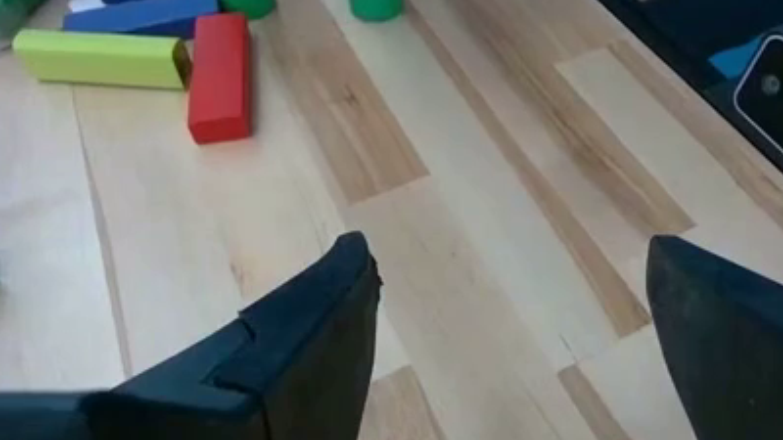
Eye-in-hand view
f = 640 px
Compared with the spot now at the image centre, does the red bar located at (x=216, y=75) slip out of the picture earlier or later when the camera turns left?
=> Later.
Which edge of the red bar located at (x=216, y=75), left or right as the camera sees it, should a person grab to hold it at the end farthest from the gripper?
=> Left.
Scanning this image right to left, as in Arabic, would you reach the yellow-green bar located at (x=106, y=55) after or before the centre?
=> After.
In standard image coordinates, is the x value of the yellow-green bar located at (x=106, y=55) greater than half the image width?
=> No.
